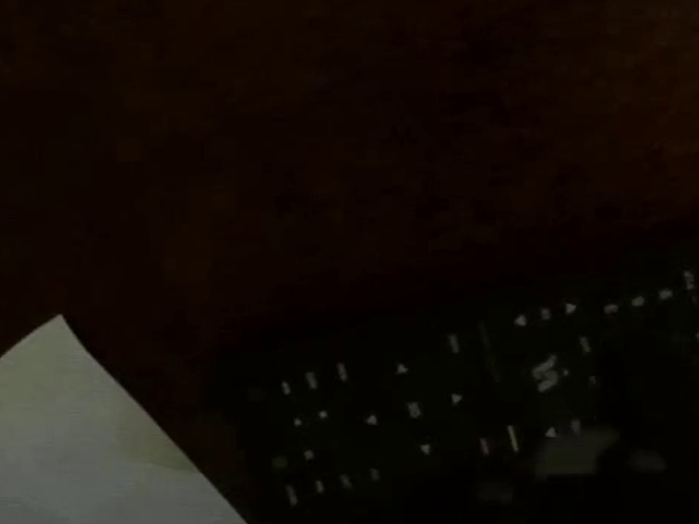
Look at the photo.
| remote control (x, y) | (x=392, y=404) |
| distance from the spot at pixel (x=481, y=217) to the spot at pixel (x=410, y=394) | 6 cm |
